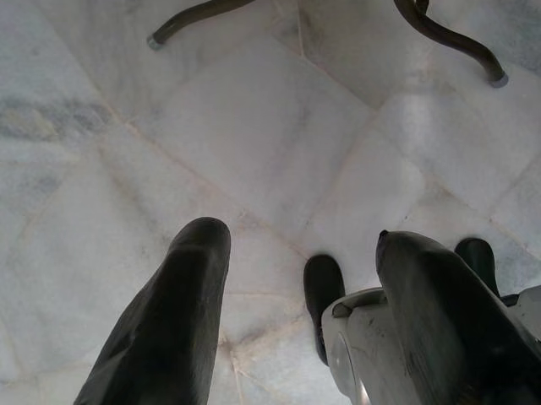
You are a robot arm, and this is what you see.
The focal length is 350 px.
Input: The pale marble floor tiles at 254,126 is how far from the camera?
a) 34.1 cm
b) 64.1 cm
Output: b
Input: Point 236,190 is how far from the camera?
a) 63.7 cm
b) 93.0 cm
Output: a
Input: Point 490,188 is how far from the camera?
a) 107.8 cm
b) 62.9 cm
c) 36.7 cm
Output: b
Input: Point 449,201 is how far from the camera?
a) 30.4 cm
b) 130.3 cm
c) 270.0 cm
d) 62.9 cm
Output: d
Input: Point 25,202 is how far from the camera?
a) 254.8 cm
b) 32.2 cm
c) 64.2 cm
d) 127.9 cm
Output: c
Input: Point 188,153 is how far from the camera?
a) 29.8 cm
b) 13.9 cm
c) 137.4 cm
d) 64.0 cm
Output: d
